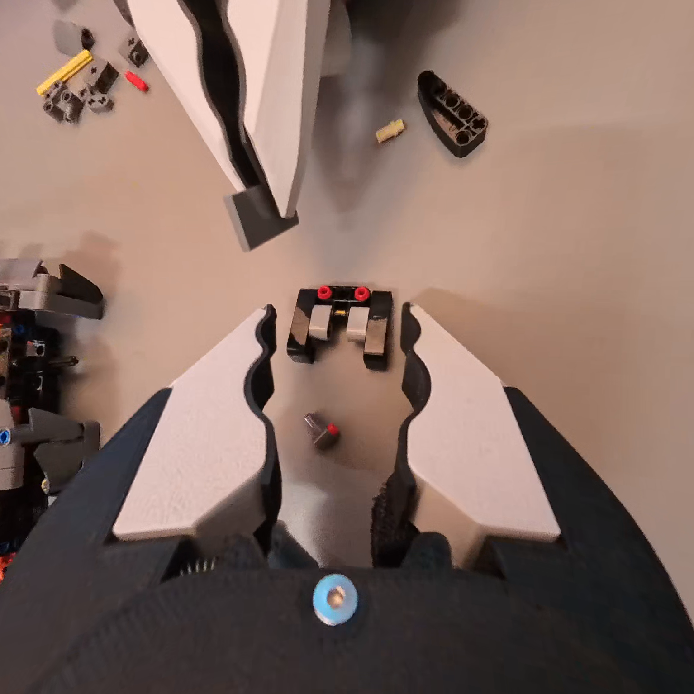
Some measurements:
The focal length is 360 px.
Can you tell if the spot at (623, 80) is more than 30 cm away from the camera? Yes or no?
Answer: No
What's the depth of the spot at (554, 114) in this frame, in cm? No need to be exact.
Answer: Approx. 15 cm
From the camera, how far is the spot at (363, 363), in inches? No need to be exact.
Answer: Approx. 6 in
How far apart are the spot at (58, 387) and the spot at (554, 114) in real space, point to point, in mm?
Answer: Approx. 265 mm
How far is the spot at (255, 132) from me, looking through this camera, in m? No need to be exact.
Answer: Approx. 0.10 m
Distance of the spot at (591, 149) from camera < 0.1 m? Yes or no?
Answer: No
